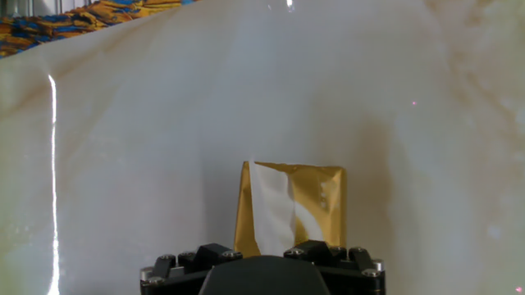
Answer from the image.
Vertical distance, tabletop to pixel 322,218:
0.058 meters
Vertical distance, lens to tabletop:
0.356 meters
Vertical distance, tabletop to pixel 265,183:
0.068 meters
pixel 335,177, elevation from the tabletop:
0.056 meters
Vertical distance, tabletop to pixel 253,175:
0.069 meters
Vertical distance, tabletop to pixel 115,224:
0.000 meters
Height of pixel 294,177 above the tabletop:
0.057 meters
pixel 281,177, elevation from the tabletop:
0.060 meters
